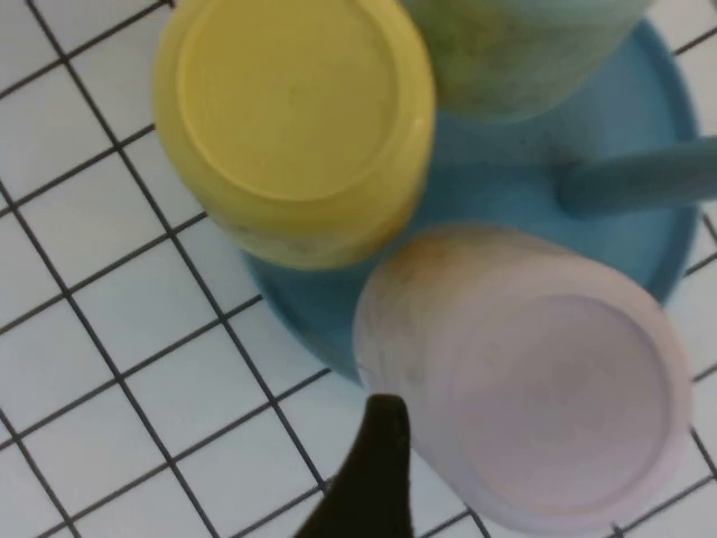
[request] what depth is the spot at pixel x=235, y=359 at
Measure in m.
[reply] 0.290 m
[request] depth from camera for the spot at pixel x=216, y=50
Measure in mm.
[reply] 143 mm
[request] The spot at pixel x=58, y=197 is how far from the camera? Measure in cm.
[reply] 28.8 cm
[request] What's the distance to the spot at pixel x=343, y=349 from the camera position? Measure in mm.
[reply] 287 mm
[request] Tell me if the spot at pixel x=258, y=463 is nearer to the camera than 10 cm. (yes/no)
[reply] no
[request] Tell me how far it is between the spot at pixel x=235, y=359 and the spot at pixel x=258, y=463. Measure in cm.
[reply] 4.6 cm
